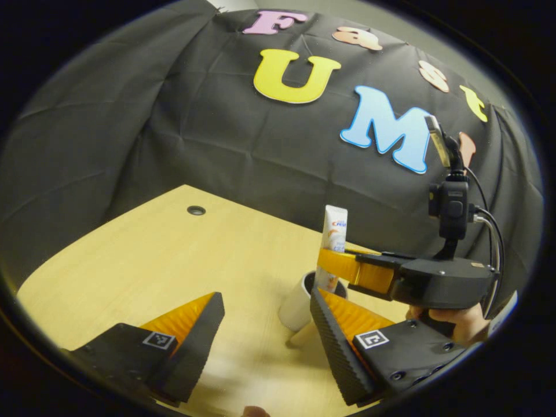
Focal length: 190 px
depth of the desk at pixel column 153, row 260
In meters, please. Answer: 0.310 m.
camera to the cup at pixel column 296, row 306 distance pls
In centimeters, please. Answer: 26.6 cm.
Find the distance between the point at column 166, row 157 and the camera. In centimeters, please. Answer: 72.9 cm.
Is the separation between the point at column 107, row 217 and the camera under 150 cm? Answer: Yes.
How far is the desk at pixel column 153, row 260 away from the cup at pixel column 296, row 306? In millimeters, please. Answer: 302 mm.
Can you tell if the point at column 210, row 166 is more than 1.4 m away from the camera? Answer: No.
